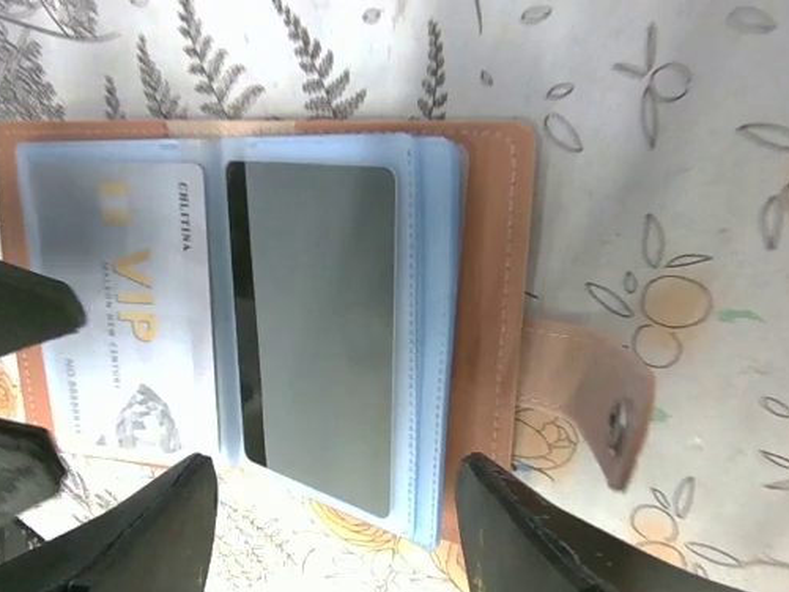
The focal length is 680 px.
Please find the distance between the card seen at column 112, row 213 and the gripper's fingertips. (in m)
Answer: 0.100
